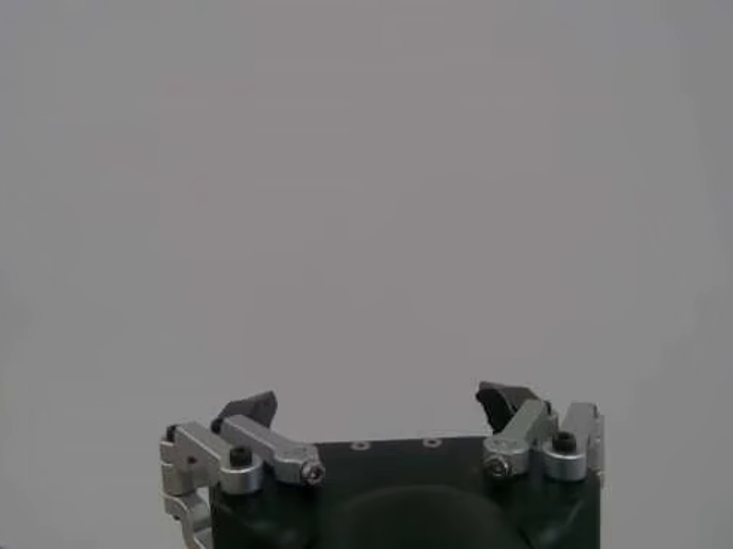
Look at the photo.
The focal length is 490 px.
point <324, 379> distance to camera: 45 centimetres.
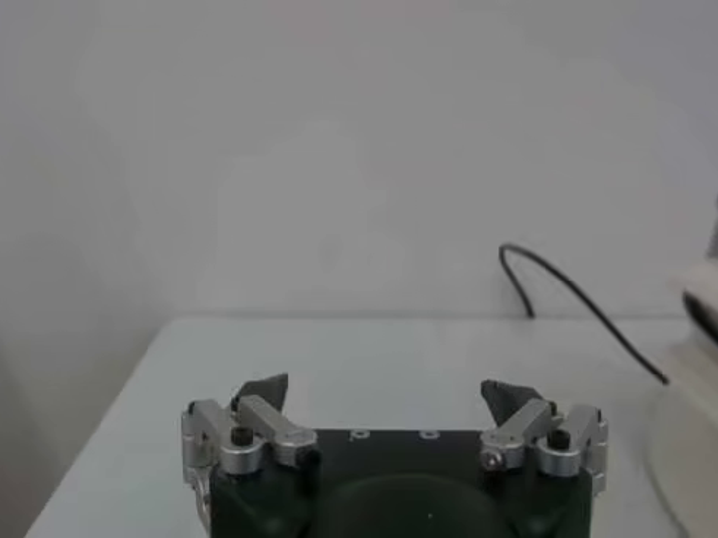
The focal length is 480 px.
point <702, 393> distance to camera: 28 centimetres.
